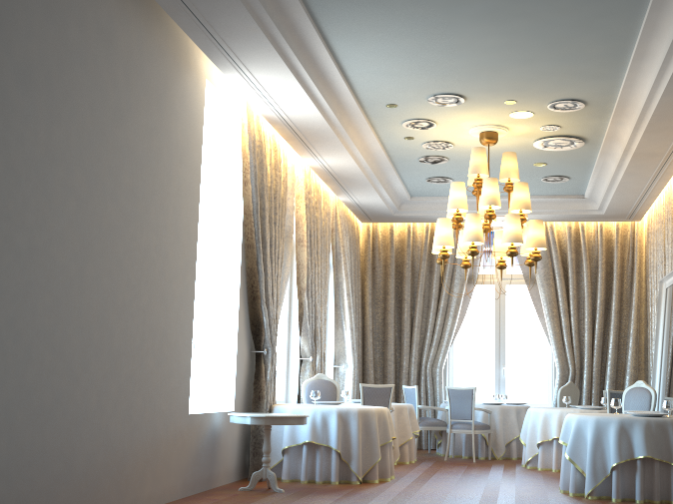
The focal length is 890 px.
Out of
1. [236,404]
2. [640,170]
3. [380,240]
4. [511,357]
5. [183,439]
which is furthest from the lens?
[511,357]

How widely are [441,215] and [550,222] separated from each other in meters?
2.02

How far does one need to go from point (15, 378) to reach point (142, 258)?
2012 mm

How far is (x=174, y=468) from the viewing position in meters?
8.03

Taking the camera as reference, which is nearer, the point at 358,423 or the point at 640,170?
the point at 358,423

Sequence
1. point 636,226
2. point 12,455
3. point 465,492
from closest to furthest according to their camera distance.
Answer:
point 12,455, point 465,492, point 636,226

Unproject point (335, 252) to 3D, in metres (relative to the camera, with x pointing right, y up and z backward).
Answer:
(-0.02, -0.02, -14.44)

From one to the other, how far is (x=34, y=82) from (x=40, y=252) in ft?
3.60

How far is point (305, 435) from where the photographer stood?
9724 millimetres

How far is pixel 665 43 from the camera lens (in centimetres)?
791

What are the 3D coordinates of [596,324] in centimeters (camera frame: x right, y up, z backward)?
(450, -126, -1515)

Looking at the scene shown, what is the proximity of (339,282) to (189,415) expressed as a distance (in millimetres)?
6524

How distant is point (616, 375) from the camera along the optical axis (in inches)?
598

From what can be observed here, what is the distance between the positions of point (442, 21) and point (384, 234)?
8630mm

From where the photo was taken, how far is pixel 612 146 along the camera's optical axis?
37.6 feet

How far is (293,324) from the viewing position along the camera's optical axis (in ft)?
41.5

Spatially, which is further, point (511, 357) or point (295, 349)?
point (511, 357)

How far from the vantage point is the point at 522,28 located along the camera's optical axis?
7999 mm

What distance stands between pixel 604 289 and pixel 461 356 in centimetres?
755

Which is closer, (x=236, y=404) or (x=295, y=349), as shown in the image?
(x=236, y=404)

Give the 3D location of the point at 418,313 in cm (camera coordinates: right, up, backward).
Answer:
(148, -111, -1578)

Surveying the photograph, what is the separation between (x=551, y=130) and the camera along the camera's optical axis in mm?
11026

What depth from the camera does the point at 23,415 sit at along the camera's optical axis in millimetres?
5621
